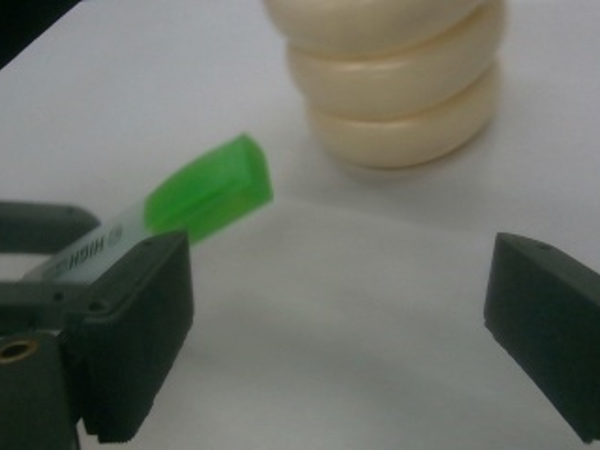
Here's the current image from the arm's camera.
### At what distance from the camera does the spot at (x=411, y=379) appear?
15.1 centimeters.

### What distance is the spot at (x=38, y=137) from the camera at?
35.3 centimeters.

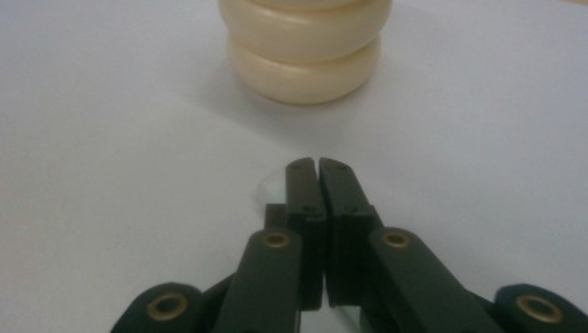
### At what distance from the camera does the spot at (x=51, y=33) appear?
26.1 centimeters.

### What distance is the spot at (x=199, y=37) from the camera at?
25.7 centimeters.

